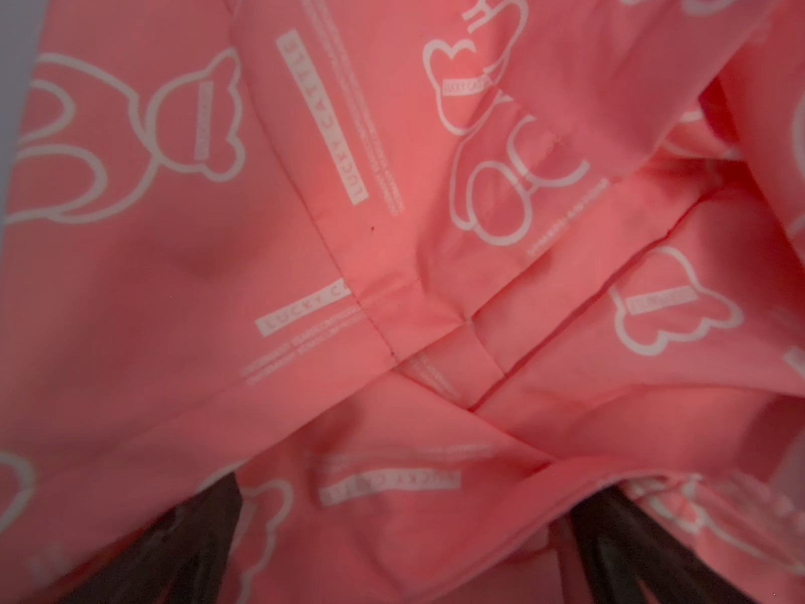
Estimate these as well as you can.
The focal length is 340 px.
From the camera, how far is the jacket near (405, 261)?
9.8 cm
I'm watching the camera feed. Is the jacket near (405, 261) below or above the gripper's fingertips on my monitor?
above
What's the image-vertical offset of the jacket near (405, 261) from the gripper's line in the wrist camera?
5.2 cm up
